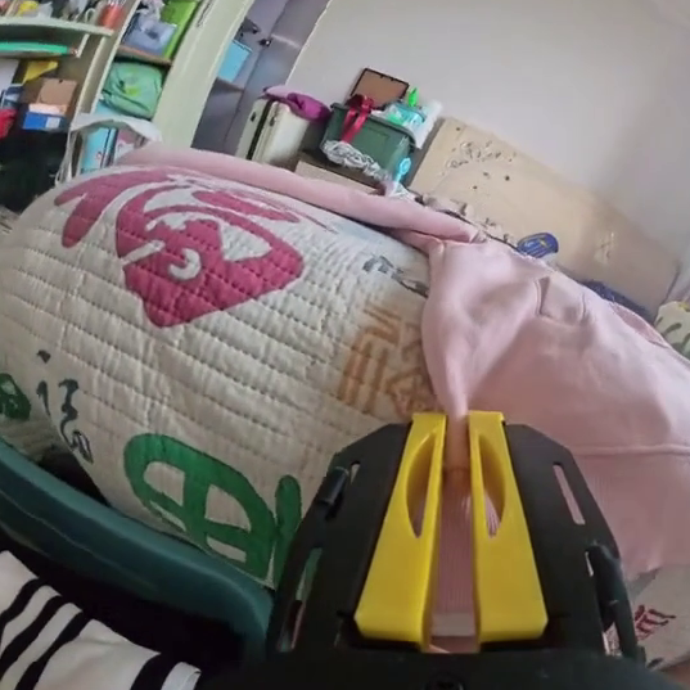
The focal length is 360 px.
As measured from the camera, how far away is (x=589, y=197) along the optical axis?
7.091 feet

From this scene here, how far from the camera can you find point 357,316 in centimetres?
21.9

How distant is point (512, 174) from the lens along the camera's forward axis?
2.27m

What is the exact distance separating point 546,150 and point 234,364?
9.302ft

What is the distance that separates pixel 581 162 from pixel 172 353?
2.93 meters

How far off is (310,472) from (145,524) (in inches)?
7.59

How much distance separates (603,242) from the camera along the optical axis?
2.21m

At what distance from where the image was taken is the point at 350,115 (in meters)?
2.09

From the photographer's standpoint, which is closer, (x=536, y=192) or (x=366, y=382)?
(x=366, y=382)

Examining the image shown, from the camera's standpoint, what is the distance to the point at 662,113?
67.90 inches

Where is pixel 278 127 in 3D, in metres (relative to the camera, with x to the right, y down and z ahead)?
(-0.495, -1.360, 2.131)

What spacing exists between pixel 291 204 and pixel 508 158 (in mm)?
2537

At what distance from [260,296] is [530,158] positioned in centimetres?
273.7

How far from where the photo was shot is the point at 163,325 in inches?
7.56

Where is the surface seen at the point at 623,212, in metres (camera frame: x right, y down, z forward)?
(2.005, -1.124, 2.111)

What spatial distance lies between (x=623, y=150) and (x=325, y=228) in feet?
9.61

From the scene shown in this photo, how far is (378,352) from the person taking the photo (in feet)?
0.69

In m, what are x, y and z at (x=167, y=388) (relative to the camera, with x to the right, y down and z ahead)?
(-0.096, 0.020, 0.186)

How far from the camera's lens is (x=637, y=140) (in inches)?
74.29

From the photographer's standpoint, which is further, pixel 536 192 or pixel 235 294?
pixel 536 192
